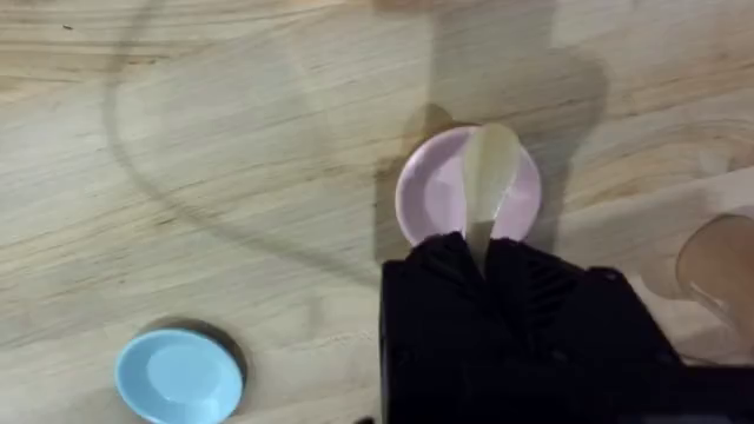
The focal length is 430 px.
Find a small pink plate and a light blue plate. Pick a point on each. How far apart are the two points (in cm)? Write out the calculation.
Small pink plate: at (430, 198), depth ≈ 24.0 cm
Light blue plate: at (179, 383), depth ≈ 28.3 cm
Difference across the image ≈ 20.0 cm
Depth difference = 28.3 - 24.0 = 4.3 cm
Straight-line distance = sqrt(difference across the image^2 + depth difference^2) = sqrt(20.0^2 + 4.3^2) = 20.5 cm
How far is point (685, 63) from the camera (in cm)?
22.4
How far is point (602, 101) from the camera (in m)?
0.230
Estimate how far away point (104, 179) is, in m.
0.238
